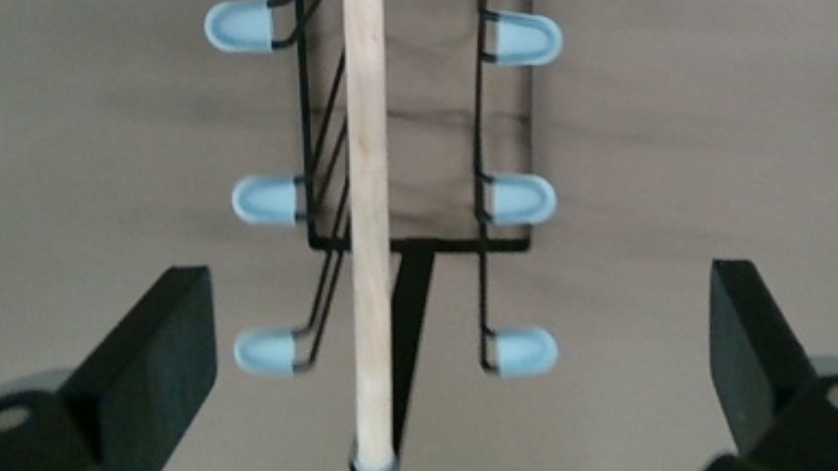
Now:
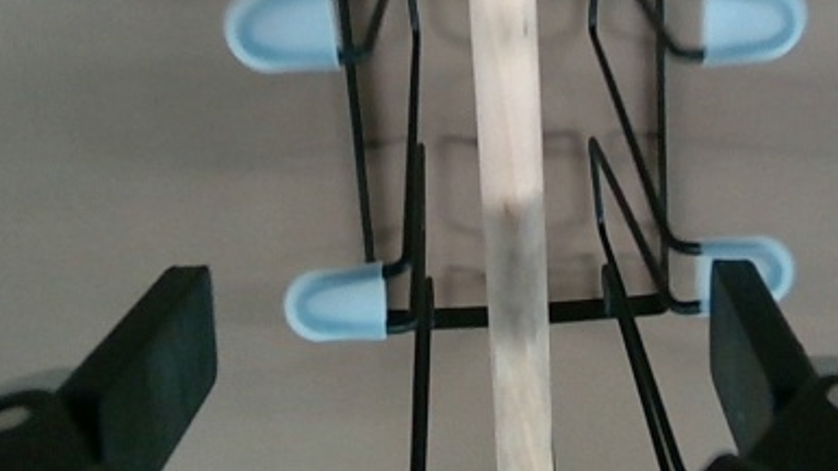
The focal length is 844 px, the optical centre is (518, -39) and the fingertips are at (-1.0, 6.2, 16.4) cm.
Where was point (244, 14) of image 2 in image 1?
[216, 15]
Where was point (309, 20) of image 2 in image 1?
[256, 21]
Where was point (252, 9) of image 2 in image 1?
[222, 12]
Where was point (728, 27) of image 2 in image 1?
[511, 42]
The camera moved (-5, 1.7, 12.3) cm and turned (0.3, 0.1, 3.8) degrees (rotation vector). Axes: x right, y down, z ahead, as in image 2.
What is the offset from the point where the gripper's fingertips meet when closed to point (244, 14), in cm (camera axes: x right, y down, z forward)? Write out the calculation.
In image 1: (216, 15)
Lens distortion: small, but the shift is too small to rely on once the turn is undone
Estimated depth: about 19.1 cm
Right of the camera = (x - centre x) * depth / focal length = (244 - 518) * 19.1 / 844 = -6.2 cm
Down from the camera = (y - centre y) * depth / focal length = (14 - (-39)) * 19.1 / 844 = 1.2 cm
Offset = (right, down, depth) - fingertips = (-6.2, 1.2, 19.1) - (-1.0, 6.2, 16.4) = (-5.2, -5.0, 2.7) cm
Between the fingers? no
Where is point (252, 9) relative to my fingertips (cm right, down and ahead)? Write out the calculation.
In image 1: (222, 12)
Lens distortion: small, but the shift is too small to rely on once the turn is undone
Estimated depth: about 19.1 cm
Right of the camera = (x - centre x) * depth / focal length = (252 - 518) * 19.1 / 844 = -6.0 cm
Down from the camera = (y - centre y) * depth / focal length = (9 - (-39)) * 19.1 / 844 = 1.1 cm
Offset = (right, down, depth) - fingertips = (-6.0, 1.1, 19.1) - (-1.0, 6.2, 16.4) = (-5.0, -5.1, 2.7) cm
Between the fingers? no
